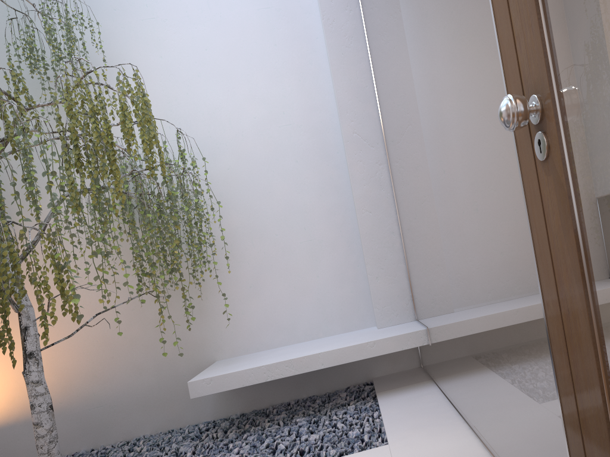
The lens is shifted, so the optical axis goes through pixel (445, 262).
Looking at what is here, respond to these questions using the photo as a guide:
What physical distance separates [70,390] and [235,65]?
2537 millimetres

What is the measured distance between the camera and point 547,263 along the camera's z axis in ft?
3.63

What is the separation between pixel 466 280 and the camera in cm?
193

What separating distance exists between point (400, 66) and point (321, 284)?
1839mm

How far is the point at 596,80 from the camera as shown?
0.81 meters

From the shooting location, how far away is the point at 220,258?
3.63 m

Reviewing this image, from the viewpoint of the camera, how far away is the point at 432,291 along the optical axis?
2.76 metres

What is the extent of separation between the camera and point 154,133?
2543 millimetres

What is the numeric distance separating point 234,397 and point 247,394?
0.09 m

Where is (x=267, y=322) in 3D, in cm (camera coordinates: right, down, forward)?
(-131, 45, 369)

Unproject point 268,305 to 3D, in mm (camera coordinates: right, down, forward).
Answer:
(-1300, 319, 3695)

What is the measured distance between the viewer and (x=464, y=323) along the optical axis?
2.11 meters

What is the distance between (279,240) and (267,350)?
0.82 metres

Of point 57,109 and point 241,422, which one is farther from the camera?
point 241,422

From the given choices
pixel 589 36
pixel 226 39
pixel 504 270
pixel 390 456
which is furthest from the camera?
pixel 226 39

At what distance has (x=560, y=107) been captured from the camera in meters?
0.94

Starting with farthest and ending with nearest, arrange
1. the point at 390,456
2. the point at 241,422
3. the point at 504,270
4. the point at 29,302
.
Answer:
1. the point at 241,422
2. the point at 29,302
3. the point at 390,456
4. the point at 504,270

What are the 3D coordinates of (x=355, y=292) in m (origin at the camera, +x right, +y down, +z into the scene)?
(-0.68, 0.23, 3.82)

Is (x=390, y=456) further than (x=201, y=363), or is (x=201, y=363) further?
(x=201, y=363)

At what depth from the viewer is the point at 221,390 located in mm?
2987

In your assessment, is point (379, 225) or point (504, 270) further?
point (379, 225)

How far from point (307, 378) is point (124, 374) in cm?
124

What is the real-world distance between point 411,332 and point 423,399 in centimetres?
44
